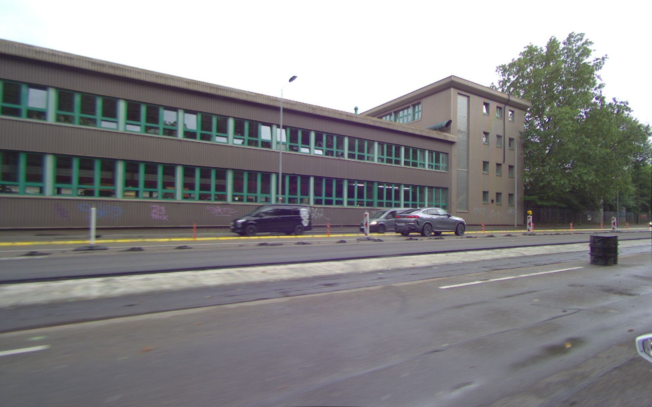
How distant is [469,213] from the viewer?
4088 cm

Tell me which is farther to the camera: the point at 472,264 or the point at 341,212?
the point at 341,212

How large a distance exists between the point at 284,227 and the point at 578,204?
6331 centimetres

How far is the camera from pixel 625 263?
10.3 meters

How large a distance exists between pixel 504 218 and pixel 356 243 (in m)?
39.4

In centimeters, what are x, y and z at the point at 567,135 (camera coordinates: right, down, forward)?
(3481, -993, 4871)

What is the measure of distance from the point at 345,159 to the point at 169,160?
14990mm

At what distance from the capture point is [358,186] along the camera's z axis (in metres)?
40.1

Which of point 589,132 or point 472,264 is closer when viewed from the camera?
point 472,264

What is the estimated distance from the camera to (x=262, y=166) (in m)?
27.1

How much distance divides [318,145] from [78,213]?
71.8 feet

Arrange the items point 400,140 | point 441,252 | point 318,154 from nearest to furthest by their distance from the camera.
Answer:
point 441,252, point 318,154, point 400,140

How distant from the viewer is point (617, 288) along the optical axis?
662cm

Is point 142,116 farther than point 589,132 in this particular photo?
No

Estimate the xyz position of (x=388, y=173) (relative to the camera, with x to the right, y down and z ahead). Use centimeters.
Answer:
(618, -320, 3427)

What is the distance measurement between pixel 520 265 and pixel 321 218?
71.3 ft

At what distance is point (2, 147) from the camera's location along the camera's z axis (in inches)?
774

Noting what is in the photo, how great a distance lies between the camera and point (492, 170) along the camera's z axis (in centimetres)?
4357

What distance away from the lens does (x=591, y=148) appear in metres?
43.1

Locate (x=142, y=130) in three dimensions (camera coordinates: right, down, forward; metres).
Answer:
(-12.67, -4.97, 22.72)

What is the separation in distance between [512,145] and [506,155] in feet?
6.48

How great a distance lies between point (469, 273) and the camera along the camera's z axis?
7.84 meters

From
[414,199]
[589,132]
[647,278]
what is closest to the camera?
[647,278]
